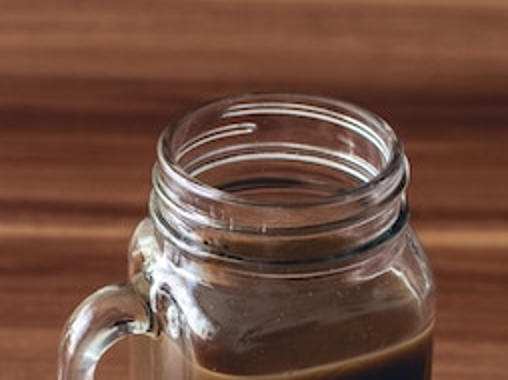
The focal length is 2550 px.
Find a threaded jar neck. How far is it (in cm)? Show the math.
Location: (279, 183)
Edge pixels: (153, 183), (407, 183)
Span in the image = 407 - 153 = 254 px
Actual span ~ 7.2 cm
Distance from the camera = focal length * actual span / span in the image = 2550 * 7.2 / 254 = 72.3 cm
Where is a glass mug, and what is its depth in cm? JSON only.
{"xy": [265, 351], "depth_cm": 69.7}
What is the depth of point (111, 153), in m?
0.957
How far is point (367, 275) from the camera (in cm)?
71.1
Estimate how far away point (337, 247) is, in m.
0.695
